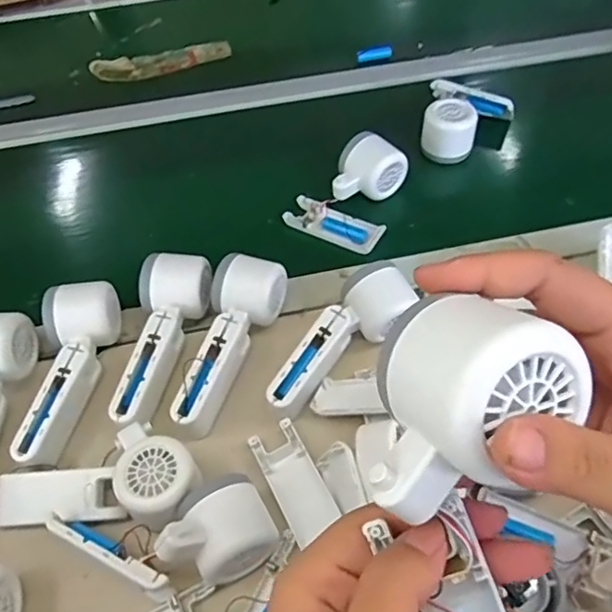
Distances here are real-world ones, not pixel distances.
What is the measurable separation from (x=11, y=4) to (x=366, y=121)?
0.60 meters

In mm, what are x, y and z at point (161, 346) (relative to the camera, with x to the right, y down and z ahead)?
(-123, 34, 493)

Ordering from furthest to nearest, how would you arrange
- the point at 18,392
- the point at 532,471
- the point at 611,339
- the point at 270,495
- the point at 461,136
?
the point at 461,136
the point at 18,392
the point at 270,495
the point at 611,339
the point at 532,471

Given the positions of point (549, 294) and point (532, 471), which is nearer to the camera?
point (532, 471)

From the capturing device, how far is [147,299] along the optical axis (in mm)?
524

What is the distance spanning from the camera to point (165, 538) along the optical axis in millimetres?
368

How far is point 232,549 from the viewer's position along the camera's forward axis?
391mm

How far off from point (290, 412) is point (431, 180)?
39.3cm

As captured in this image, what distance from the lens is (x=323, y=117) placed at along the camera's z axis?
1.01m

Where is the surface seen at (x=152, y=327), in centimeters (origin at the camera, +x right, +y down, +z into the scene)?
(-13.3, 1.9, 50.1)

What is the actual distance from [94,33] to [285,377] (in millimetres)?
713

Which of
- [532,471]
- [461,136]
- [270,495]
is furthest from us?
[461,136]

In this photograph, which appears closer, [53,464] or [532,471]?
[532,471]

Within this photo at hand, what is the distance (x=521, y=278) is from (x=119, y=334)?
1.331ft

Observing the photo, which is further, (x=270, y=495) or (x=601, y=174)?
(x=601, y=174)

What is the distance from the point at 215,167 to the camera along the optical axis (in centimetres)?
117.4

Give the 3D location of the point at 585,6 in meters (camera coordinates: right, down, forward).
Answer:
(0.489, -0.524, 1.013)

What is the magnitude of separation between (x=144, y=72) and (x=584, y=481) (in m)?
0.82

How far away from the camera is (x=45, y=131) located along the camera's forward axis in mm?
821

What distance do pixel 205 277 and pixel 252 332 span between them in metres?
0.07

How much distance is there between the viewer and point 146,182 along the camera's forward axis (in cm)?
122.0

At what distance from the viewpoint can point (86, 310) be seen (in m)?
0.51

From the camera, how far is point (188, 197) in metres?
1.21
